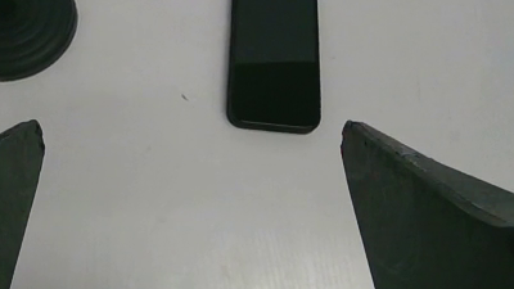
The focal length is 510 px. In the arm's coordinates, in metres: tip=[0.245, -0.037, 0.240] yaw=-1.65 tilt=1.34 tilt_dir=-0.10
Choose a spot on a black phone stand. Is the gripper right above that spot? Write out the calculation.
Black phone stand: pixel (4, 27)
Spot straight below the gripper: (163, 242)
Error right in the picture ≈ -0.133 m
Error up in the picture ≈ 0.161 m
Picture right, in the arm's axes = (cos(yaw), sin(yaw)) = (cos(-1.65), sin(-1.65)) = (-0.079, -0.997)
Picture up, in the arm's axes = (-sin(yaw), cos(yaw)) = (0.997, -0.079)
Move = error right × picture right + error up × picture up = -0.133 × (-0.079, -0.997) + 0.161 × (0.997, -0.079) = (0.171, 0.120) m
Goal = tip + move = (0.245, -0.037) + (0.171, 0.120) = (0.416, 0.083) m
Length of the move = √(0.171² + 0.120²) = 0.209 m
Lined up (within 0.02 m)? 0.209 ≥ 0.02, so no
